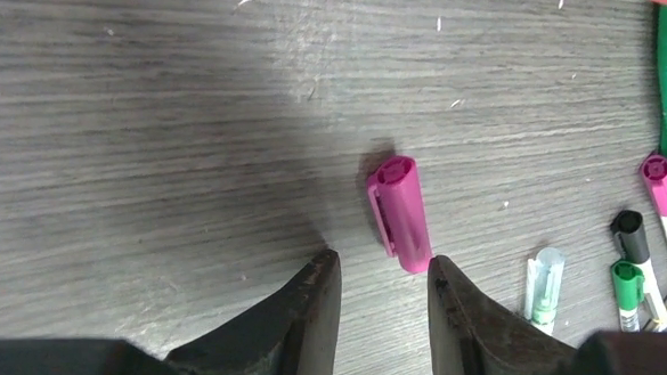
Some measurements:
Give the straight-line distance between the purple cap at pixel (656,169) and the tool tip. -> 13.8 cm
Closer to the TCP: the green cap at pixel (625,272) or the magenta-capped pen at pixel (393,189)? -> the magenta-capped pen
